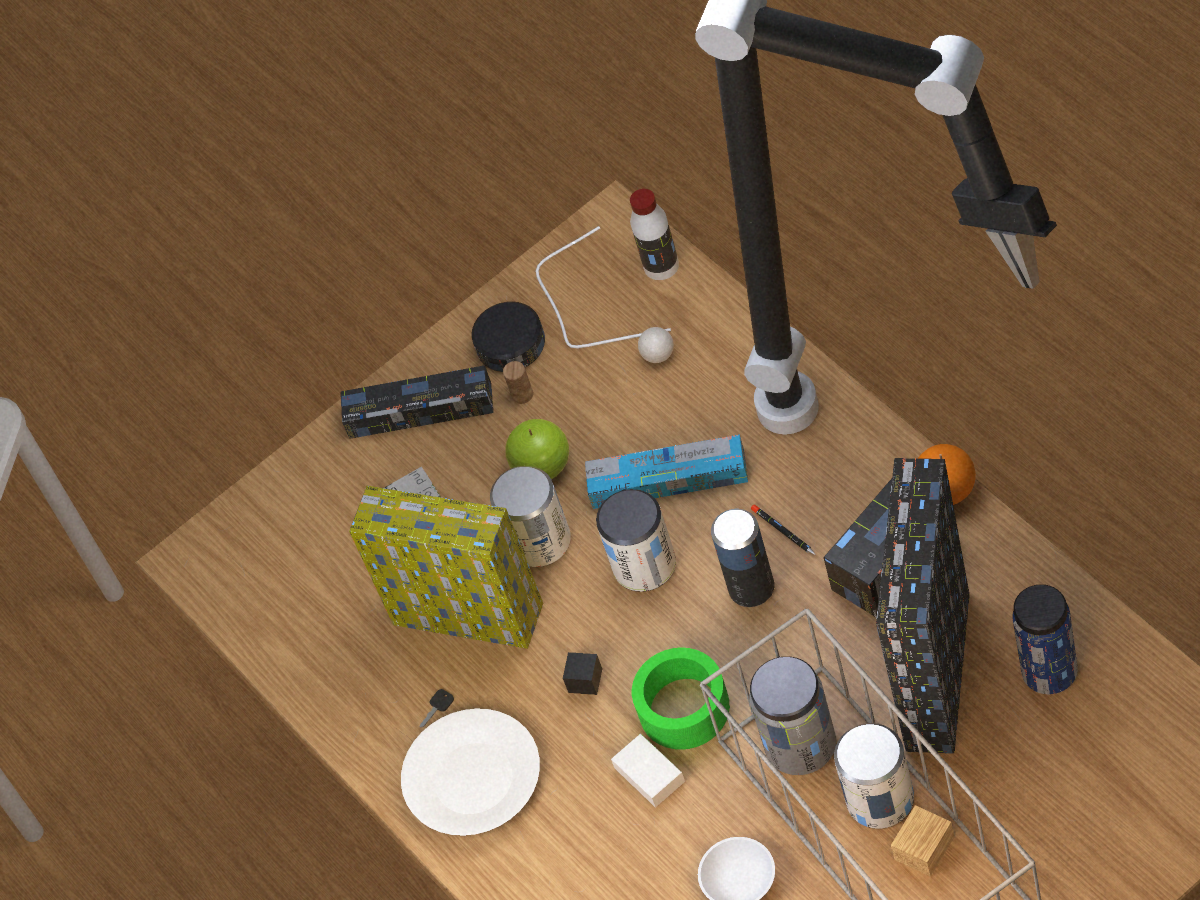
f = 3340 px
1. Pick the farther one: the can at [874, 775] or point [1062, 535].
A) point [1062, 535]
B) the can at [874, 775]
A)
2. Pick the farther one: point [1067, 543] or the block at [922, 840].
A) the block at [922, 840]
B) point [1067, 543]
B)
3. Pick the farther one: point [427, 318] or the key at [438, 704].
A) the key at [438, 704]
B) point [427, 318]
B)
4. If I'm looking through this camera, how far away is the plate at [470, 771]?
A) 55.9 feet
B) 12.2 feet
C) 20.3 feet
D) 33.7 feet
B)
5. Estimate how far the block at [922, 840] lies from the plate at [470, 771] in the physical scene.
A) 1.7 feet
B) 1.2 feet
A)
